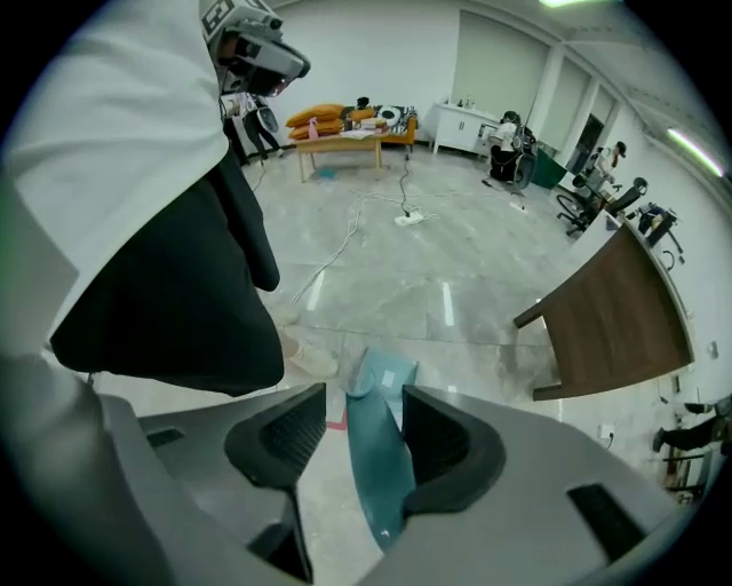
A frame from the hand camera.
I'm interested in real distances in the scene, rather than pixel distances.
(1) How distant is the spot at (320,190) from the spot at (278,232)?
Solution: ~665 millimetres
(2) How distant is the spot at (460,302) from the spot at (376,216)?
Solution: ~864 millimetres
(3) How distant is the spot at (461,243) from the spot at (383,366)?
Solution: ~976 millimetres
